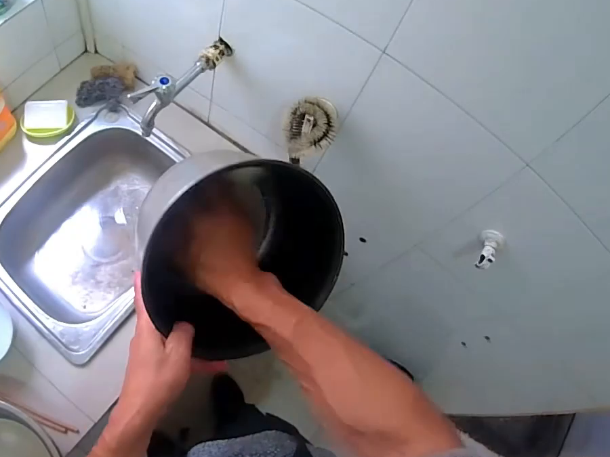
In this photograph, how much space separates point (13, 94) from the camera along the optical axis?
2.277 ft

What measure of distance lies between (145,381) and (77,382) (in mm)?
362

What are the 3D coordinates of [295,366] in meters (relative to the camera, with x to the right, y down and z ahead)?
(-0.006, 0.138, 0.403)

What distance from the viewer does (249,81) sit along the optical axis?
2.330 ft

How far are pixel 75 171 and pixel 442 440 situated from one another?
0.833 metres

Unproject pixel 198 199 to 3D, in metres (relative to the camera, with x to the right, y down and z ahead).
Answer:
(-0.113, -0.031, 0.432)

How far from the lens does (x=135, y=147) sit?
0.883m

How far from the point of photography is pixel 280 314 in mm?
412

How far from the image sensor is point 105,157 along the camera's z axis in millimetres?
836

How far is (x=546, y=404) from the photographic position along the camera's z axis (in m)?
0.973

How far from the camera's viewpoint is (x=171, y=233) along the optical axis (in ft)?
1.379

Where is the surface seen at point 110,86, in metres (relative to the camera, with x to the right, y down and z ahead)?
(-0.403, -0.304, 0.775)

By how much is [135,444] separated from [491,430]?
1736 millimetres

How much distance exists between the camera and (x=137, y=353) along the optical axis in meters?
0.382

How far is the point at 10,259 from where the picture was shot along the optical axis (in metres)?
0.669
